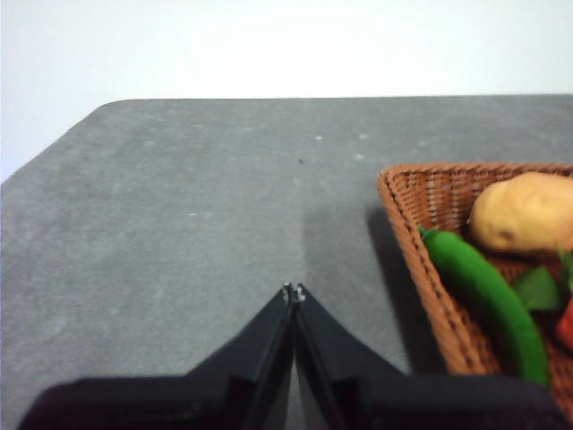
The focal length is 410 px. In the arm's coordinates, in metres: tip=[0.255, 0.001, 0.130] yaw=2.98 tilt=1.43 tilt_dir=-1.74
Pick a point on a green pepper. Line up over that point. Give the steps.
Green pepper: pixel (487, 300)
Spot straight below the gripper: below the image
Offset right in the image ≈ 0.121 m
Offset up in the image ≈ 0.094 m
Image right, in the arm's axes = (cos(yaw), sin(yaw)) = (cos(2.98), sin(2.98)) = (-0.987, 0.161)
Image up, in the arm's axes = (-sin(yaw), cos(yaw)) = (-0.161, -0.987)
Move = offset right · image right + offset up · image up = 0.121 · (-0.987, 0.161) + 0.094 · (-0.161, -0.987) = (-0.135, -0.073) m
Target = tip + move = (0.255, 0.001) + (-0.135, -0.073) = (0.120, -0.072) m
Length of the move = √((-0.135)² + (-0.073)²) = 0.153 m
Lined up already (within 0.02 m)? 0.153 ≥ 0.02, so no
